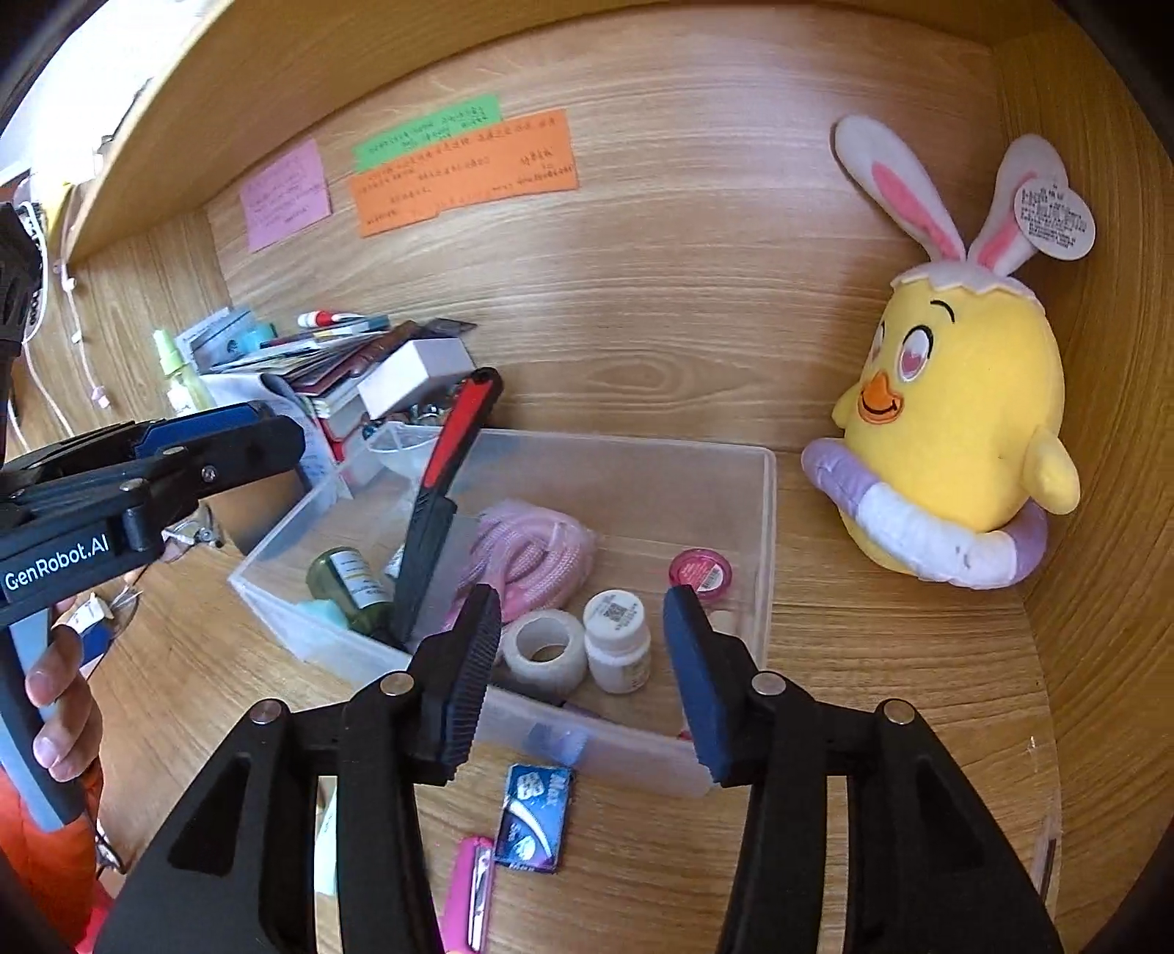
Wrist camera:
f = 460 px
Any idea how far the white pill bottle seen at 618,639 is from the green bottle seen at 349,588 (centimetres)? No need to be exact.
They're about 15 centimetres apart.
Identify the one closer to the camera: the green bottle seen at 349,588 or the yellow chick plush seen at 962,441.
The yellow chick plush is nearer.
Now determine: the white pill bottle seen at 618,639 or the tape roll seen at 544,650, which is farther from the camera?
The tape roll, by depth.
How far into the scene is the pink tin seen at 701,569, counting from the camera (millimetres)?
242 millimetres.
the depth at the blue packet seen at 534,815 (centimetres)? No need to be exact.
Depth: 15 centimetres.
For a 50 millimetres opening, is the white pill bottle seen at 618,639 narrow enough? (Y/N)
Y
